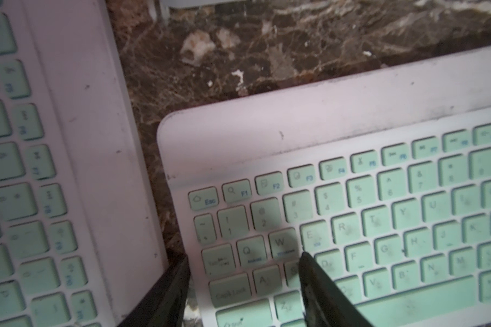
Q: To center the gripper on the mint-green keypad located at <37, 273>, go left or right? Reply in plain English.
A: My answer: left.
